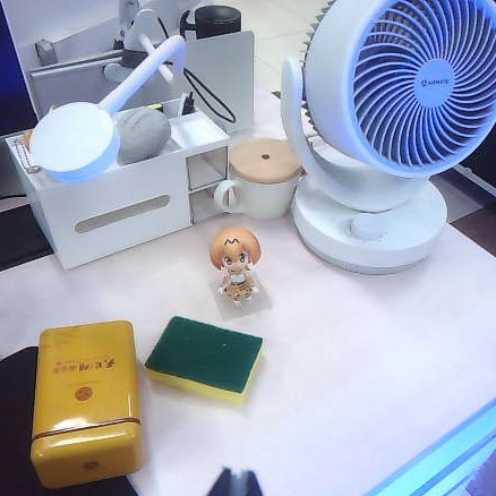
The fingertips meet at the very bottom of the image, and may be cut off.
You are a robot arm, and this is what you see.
Which way is the sponge @ (204, 359) from the fingertips, left or right, and how far?
Answer: Left: 3.1 inches
How far does the arm still need to advance before the fingertips are even with the sponge @ (204, 359)?
Answer: 13.7 inches
